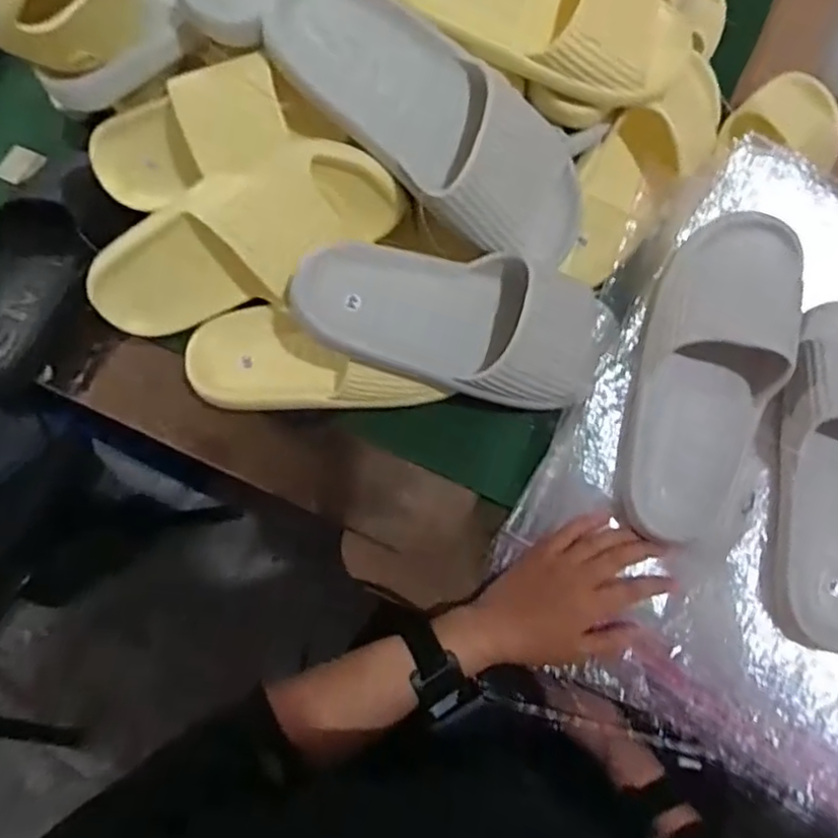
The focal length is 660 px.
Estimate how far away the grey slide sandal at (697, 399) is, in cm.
51.1
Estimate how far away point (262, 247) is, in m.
0.484
